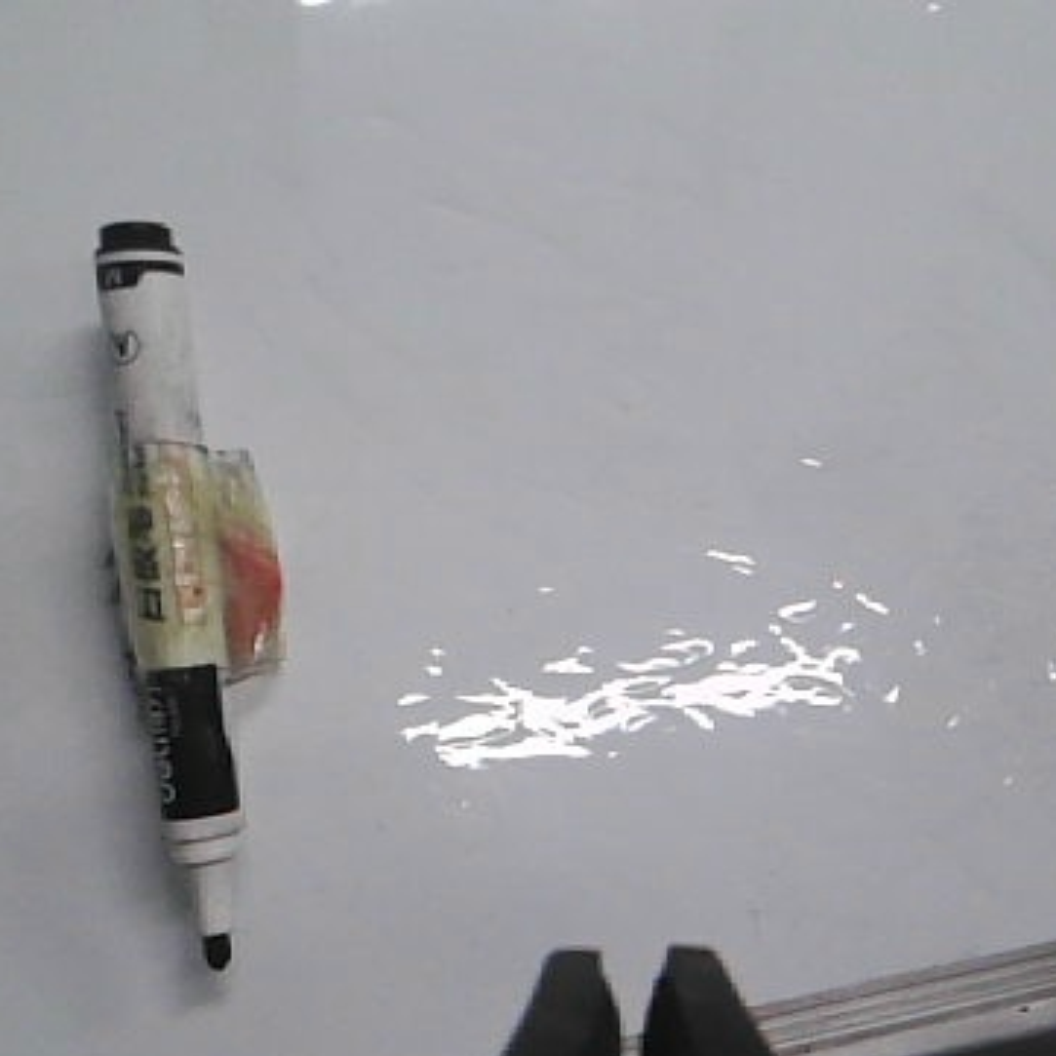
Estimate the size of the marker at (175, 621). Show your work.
Real size ≈ 13.4 cm
Edges: (125, 225), (219, 968)
Apparent size = √((219 − 125)² + (968 − 225)²) = 749 px
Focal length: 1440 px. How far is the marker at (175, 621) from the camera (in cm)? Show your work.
Distance = focal length × real size / apparent size = 1440 × 13.4 / 749 = 25.8 cm
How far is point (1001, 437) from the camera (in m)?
0.319
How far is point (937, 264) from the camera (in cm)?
31.5
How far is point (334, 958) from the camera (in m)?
0.287
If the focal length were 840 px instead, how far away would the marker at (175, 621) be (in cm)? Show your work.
Distance = focal length × real size / apparent size = 840 × 13.4 / 749 = 15.0 cm
